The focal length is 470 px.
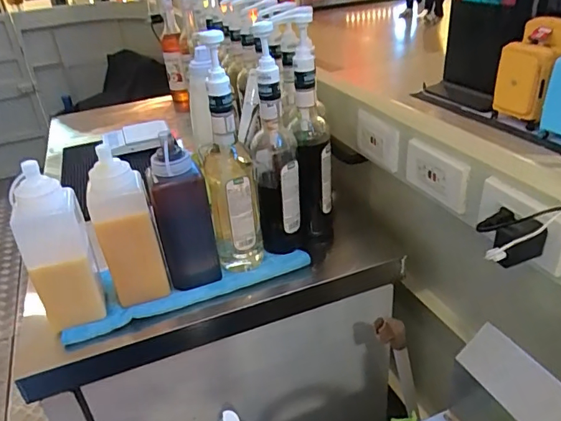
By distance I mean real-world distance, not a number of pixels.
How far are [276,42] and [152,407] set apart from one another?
66.8cm

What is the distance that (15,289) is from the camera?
209.2cm

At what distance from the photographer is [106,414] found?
719mm

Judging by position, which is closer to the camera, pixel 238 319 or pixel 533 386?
pixel 533 386

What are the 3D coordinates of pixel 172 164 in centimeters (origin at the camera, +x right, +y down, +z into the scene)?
(-15.1, -6.4, 65.5)

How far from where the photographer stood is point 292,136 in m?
0.773

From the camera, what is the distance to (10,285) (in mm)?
2114

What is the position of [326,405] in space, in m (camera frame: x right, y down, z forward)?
(0.089, 0.376, 0.908)

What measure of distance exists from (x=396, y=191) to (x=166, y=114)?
114.3 cm

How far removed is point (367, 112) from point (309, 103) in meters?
0.114

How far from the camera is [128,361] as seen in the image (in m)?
0.683

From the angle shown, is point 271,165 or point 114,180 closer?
point 114,180

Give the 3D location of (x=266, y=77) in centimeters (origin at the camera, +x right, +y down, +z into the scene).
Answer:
(-1.9, -18.7, 66.3)

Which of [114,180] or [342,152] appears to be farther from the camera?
[342,152]

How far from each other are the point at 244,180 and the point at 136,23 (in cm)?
211.7

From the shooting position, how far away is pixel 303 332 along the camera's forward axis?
2.599 ft

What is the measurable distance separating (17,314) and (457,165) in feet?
6.374

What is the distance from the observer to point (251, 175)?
72.5 centimetres

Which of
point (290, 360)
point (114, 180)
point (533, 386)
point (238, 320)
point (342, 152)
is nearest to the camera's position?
point (533, 386)

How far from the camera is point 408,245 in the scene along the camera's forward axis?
0.954 meters

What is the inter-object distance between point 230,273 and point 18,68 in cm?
222.9

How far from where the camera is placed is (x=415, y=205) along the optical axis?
3.038ft

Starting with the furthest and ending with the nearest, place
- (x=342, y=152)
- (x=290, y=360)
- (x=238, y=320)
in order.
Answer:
(x=342, y=152), (x=290, y=360), (x=238, y=320)
